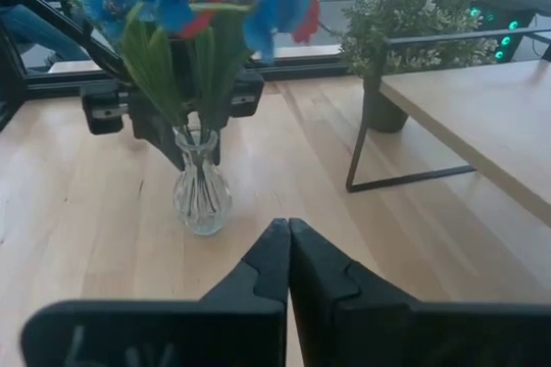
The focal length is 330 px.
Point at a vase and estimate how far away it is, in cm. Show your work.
Position in the image: (203, 197)
Edges: (176, 182), (227, 182)
Span in the image = 227 - 176 = 51 px
Real span ≈ 5.0 cm
Distance = focal length × real span / span in the image = 330 × 5.0 / 51 = 32.4 cm
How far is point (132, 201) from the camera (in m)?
0.395
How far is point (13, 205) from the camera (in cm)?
38.8
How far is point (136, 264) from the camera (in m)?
0.326
